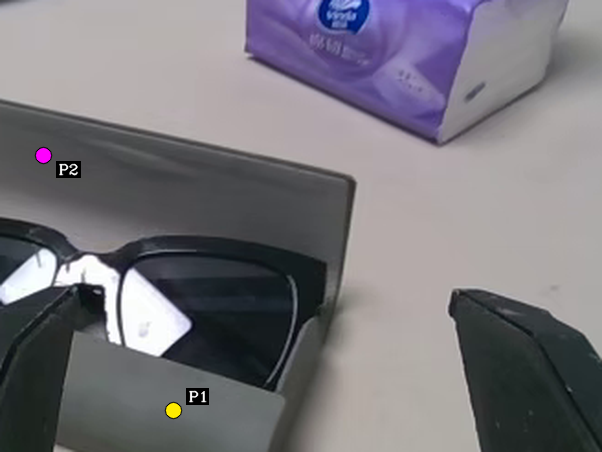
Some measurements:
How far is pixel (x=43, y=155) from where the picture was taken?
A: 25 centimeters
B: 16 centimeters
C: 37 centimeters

A

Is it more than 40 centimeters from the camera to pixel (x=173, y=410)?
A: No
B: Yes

A

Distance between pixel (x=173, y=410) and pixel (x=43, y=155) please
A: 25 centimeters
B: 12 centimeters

B

